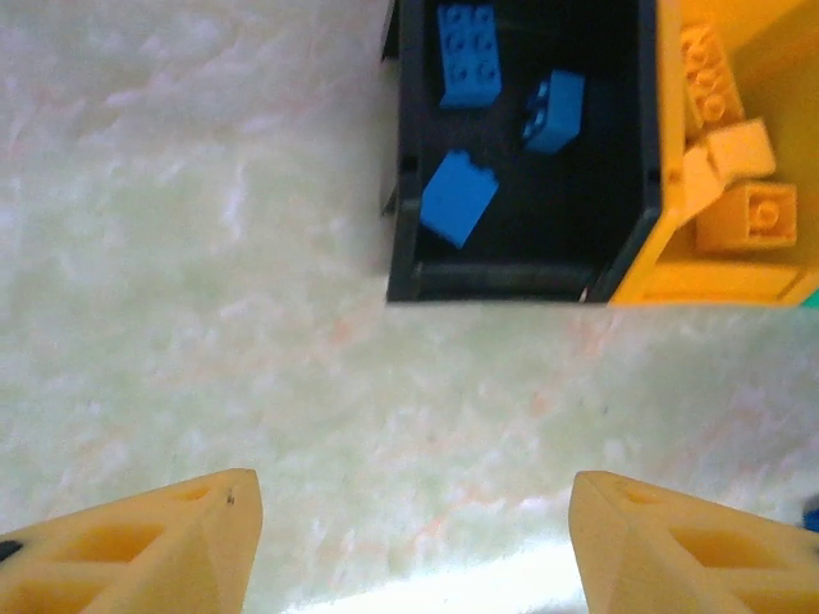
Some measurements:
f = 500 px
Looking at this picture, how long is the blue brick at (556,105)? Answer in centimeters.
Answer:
4.4 cm.
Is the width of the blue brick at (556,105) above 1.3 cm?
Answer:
Yes.
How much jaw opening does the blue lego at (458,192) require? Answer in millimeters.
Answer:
31 mm.
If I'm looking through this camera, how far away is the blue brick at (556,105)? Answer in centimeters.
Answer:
26.8 cm.
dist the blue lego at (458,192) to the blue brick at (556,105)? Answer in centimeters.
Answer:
7.4 cm.
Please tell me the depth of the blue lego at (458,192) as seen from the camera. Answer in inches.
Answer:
10.1 in.
